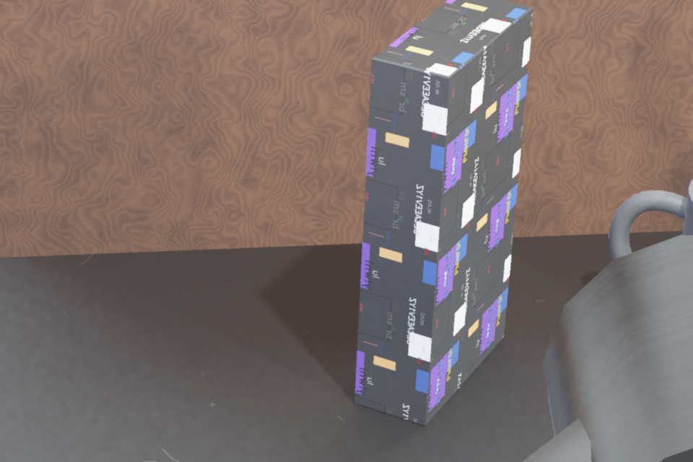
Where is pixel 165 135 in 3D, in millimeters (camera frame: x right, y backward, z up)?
(-101, -1149, 53)

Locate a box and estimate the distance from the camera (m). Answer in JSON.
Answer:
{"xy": [439, 203], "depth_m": 0.887}

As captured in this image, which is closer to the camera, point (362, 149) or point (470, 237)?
point (470, 237)

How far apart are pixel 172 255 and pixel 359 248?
9.8cm

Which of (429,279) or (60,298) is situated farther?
(60,298)

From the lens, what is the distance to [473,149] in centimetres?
90.6

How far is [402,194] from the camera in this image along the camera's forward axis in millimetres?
894

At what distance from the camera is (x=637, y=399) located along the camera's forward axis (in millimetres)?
569

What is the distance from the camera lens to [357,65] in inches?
45.12

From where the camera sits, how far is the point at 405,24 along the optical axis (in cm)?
113.8

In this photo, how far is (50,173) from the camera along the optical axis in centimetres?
115.0

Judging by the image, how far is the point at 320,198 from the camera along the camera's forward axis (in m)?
1.183

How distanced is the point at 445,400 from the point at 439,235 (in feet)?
0.325

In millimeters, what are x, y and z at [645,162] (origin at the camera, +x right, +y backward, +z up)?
(174, -1204, 40)

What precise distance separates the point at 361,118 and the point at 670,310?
0.579m

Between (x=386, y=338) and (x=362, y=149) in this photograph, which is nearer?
(x=386, y=338)

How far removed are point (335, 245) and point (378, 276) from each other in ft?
0.557

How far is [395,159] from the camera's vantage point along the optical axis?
88.8 centimetres
